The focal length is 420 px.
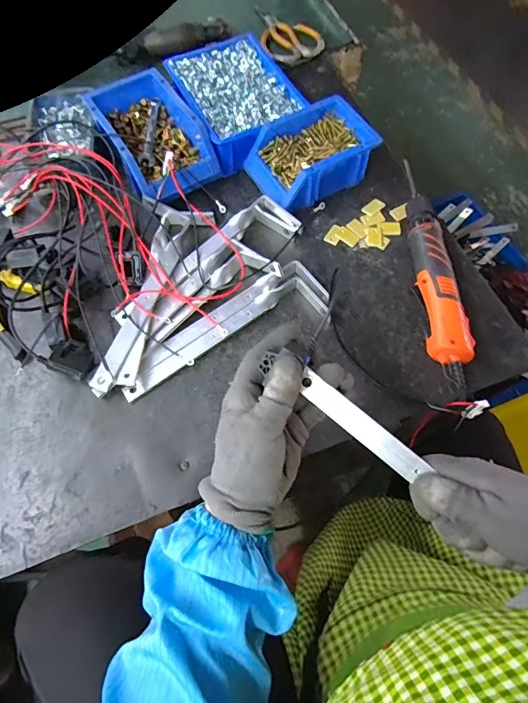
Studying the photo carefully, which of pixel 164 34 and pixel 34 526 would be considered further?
pixel 164 34

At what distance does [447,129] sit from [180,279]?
171.8 cm

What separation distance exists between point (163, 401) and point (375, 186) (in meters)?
0.42

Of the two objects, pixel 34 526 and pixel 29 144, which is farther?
pixel 29 144

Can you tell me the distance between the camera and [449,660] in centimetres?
22.9

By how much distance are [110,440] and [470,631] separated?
35.9 cm

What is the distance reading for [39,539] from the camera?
16.04 inches

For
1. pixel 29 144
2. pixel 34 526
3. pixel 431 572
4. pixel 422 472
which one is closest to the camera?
pixel 422 472

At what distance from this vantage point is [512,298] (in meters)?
1.06

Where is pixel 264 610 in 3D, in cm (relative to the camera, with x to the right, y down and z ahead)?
(0.0, 18.8, 30.6)

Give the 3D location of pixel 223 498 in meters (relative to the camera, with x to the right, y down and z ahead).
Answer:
(-0.030, 0.109, 0.311)

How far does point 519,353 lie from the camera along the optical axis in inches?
18.75

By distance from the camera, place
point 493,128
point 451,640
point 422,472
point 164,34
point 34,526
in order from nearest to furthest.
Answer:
point 451,640 → point 422,472 → point 34,526 → point 164,34 → point 493,128

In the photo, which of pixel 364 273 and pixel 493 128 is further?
pixel 493 128

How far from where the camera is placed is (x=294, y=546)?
1.09 meters

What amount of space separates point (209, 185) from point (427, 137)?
1.56 m

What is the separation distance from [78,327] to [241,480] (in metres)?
0.31

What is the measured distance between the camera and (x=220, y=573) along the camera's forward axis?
288 millimetres

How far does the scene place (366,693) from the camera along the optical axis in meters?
0.24

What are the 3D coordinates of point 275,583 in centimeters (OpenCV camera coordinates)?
(0.8, 16.2, 29.4)

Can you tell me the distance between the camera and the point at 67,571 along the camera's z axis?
1.269ft

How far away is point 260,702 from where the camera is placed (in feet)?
1.01

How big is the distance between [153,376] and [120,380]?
0.115ft
